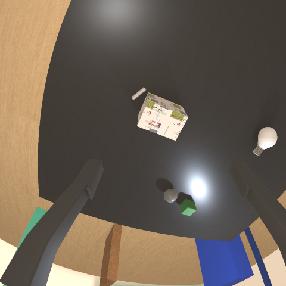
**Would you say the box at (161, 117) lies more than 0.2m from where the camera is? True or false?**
True.

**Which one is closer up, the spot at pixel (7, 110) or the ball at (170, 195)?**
The ball at (170, 195).

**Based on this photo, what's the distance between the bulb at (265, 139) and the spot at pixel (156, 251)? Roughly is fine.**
2.60m.

